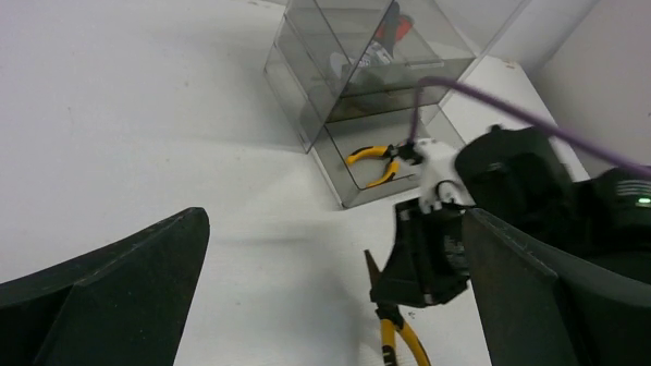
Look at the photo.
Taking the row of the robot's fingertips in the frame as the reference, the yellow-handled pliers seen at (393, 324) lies below it.
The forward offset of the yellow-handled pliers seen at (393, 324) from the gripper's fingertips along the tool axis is 2.8in.
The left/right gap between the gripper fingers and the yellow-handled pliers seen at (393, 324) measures 1.9in right.
